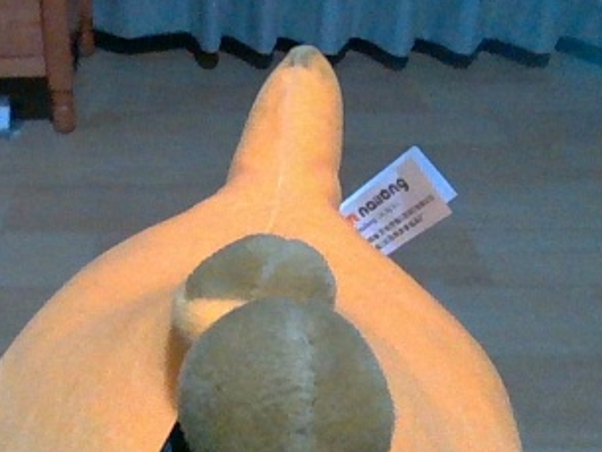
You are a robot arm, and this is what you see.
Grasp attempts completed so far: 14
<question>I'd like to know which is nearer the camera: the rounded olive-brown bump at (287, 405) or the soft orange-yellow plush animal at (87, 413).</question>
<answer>Between the soft orange-yellow plush animal at (87, 413) and the rounded olive-brown bump at (287, 405), the nearer to the camera turns out to be the rounded olive-brown bump.</answer>
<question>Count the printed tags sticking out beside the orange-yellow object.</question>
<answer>There is one printed tag.</answer>
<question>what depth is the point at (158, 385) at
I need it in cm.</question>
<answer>The distance from the camera to the point at (158, 385) comes out to 10.1 centimeters.</answer>
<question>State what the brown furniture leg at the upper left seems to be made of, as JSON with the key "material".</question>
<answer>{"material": "wood"}</answer>
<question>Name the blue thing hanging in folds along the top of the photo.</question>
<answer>A curtain</answer>
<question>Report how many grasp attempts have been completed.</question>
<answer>14 grasp attempts</answer>
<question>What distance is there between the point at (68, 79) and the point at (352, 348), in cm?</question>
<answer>The point at (68, 79) and the point at (352, 348) sit about 129.5 centimeters from each other.</answer>
